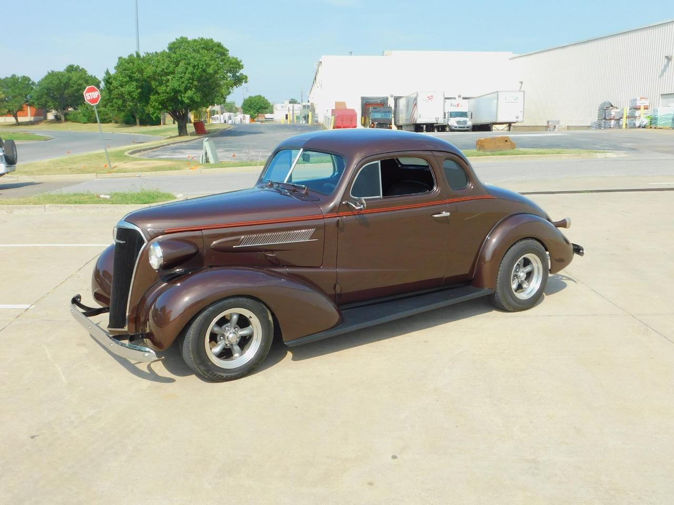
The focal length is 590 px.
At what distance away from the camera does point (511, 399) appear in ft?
12.8

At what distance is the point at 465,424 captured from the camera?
3.61 meters

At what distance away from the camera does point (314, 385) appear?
4164mm

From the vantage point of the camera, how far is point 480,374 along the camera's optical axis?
427cm

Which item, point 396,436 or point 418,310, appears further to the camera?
point 418,310

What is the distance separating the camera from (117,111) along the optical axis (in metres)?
52.0

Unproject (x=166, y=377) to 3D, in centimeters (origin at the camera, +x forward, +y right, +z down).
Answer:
(434, -125, 92)

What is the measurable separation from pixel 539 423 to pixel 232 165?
1766 cm

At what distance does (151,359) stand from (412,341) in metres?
2.10

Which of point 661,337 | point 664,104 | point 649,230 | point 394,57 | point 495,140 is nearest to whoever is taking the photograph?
point 661,337

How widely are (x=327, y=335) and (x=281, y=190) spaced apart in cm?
132

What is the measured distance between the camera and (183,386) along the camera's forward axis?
4.19 m

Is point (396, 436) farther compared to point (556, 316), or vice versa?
point (556, 316)

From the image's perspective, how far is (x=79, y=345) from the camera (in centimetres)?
492

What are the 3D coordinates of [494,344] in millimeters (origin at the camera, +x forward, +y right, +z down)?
(4812, 1283, 747)

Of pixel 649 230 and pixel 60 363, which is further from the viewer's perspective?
pixel 649 230

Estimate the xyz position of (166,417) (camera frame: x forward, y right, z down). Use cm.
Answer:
(375, -108, 105)

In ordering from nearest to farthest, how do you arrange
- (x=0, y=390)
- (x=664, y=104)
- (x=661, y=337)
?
(x=0, y=390) < (x=661, y=337) < (x=664, y=104)

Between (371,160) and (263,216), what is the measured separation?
1055mm

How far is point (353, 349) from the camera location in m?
4.80

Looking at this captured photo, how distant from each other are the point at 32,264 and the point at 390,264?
4903 millimetres

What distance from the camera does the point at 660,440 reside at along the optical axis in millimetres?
3383

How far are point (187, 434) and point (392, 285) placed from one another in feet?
7.10
